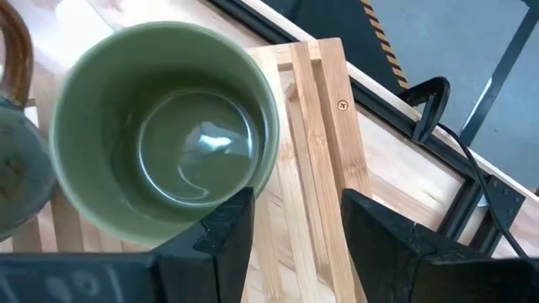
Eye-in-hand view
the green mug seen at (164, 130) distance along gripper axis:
0.064 m
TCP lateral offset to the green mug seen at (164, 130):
0.078 m left
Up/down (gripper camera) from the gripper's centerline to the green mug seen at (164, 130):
Up
